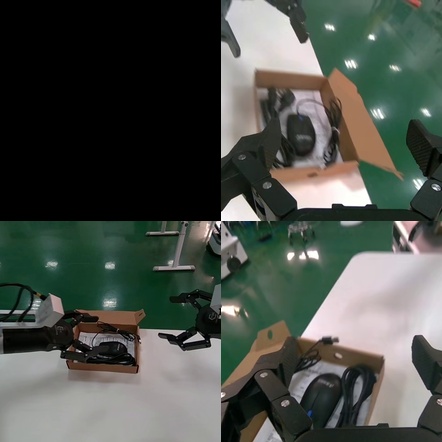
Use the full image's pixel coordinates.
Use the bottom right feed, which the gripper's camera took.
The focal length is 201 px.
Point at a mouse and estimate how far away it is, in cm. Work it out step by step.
Position in the image: (323, 393)
Endpoints: (306, 390), (335, 407)
Span in pixels = √((335 − 306)² + (407 − 390)²) = 34 px
True span ≈ 5.7 cm
Depth = focal length × true span / span in pixels = 201 × 5.7 / 34 = 33.7 cm
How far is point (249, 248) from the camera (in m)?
2.493
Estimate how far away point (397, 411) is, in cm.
32.3
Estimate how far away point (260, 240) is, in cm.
260.7
